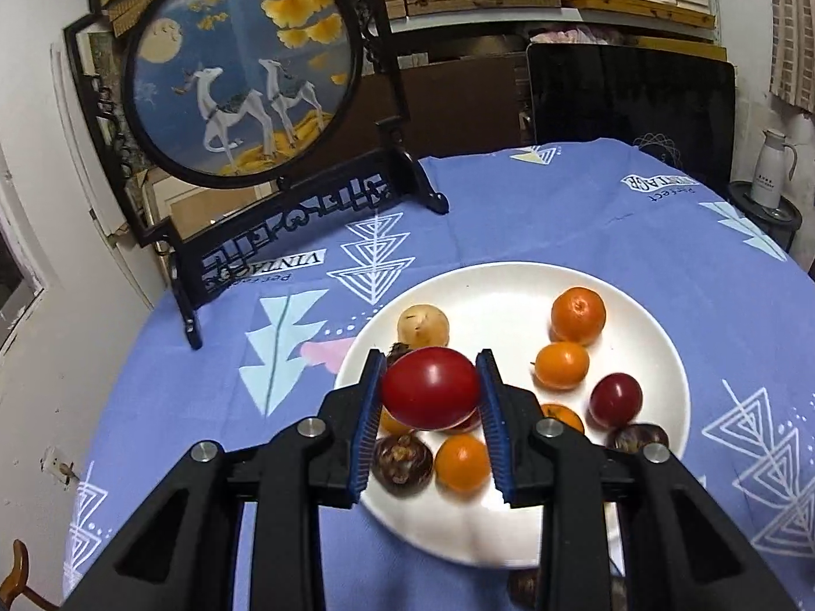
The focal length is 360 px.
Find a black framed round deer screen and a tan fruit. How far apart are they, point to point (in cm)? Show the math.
Black framed round deer screen: at (242, 70), depth ≈ 32.4 cm
Tan fruit: at (424, 326), depth ≈ 27.6 cm
Offset across the image ≈ 34.7 cm
Depth offset = 32.4 - 27.6 = 4.8 cm
Distance = √(offset across the image² + depth offset²) = √(34.7² + 4.8²) = 35.0 cm
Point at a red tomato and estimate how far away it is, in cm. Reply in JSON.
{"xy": [431, 388], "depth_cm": 10.1}
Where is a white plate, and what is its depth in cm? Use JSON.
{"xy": [655, 350], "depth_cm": 23.1}
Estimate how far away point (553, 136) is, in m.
1.087
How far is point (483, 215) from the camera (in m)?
0.474
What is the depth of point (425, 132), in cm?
113.2
